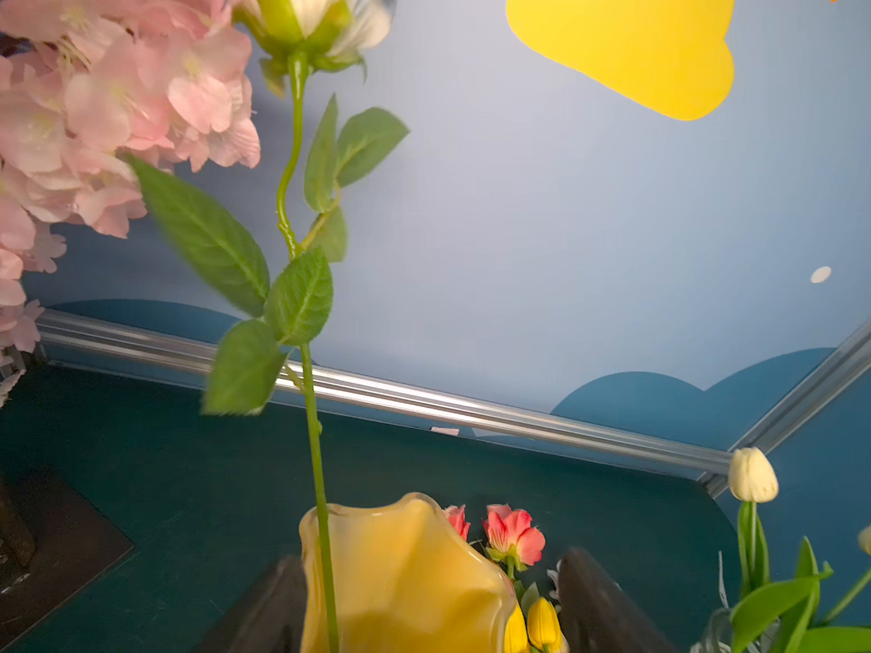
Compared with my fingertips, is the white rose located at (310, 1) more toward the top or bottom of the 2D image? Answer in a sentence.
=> The white rose located at (310, 1) is nearer the top of the 2D image than the fingertips.
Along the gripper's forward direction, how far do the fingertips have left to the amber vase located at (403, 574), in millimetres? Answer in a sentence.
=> Counting only the direction the gripper points, the amber vase located at (403, 574) is ahead of the jaw tips by 87 mm.
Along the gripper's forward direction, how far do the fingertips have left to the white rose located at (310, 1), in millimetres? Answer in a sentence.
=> Counting only the direction the gripper points, the white rose located at (310, 1) is ahead of the jaw tips by 130 mm.
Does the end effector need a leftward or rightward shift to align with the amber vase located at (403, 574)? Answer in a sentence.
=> For alignment with the amber vase located at (403, 574), the direction of travel is left.
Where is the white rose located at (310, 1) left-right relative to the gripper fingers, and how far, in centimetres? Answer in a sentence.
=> Relative to the jaws, the side-to-side position of the white rose located at (310, 1) is 5.0 cm left.
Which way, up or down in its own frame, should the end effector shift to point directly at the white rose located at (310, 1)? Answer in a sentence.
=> In the gripper's own frame, pointing straight at the white rose located at (310, 1) requires the gripper to move up.
